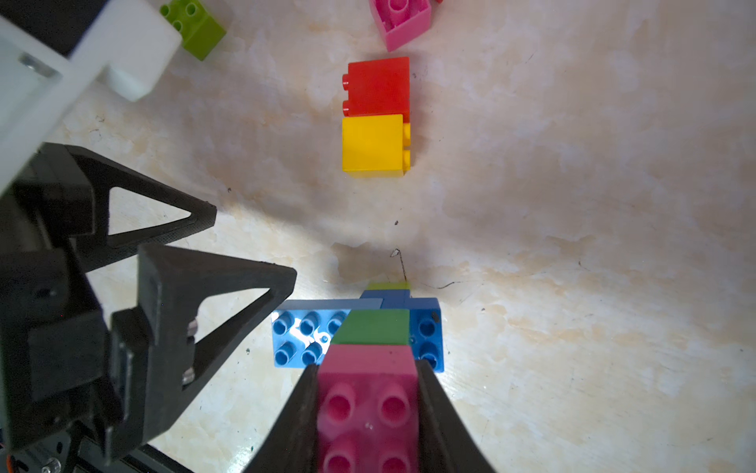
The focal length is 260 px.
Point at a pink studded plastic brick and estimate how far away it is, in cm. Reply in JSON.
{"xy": [366, 375], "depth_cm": 7.6}
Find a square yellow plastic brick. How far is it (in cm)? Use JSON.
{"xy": [376, 136], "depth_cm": 16.5}
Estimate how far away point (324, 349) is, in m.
0.150
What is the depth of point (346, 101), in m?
0.170
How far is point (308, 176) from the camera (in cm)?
20.6
